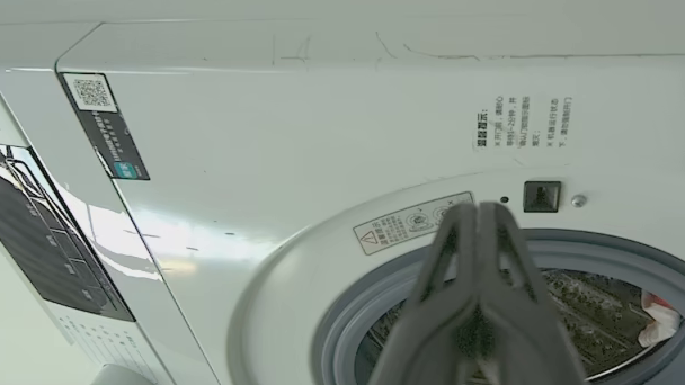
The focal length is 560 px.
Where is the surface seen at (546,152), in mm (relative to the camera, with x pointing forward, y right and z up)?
(275, 105, 21)

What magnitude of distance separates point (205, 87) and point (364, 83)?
0.08 meters

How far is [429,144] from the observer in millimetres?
286

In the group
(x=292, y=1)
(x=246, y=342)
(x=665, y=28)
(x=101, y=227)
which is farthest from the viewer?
(x=246, y=342)

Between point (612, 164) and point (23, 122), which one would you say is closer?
point (612, 164)

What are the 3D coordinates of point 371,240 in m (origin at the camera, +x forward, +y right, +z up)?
(0.365, 0.019, -0.031)

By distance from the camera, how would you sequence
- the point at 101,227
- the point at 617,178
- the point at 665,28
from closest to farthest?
1. the point at 665,28
2. the point at 617,178
3. the point at 101,227

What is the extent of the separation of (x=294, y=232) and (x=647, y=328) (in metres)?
0.40

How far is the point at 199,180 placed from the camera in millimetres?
331

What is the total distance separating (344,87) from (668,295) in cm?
26.4

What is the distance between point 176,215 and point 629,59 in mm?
266

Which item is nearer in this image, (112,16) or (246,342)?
(112,16)

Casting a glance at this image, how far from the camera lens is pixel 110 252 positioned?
1.279 ft

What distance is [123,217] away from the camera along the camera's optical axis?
0.36m

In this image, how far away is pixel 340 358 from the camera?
45.2 centimetres

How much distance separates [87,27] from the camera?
1.083 feet

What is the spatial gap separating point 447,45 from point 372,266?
169 millimetres

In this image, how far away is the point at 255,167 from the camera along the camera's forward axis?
0.32 metres

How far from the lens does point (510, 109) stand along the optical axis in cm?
26.4

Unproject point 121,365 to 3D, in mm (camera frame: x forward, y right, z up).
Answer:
(492, -173, -138)

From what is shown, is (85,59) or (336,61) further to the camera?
(85,59)

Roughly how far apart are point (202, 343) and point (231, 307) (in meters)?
0.06

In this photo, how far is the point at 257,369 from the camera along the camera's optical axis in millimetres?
477
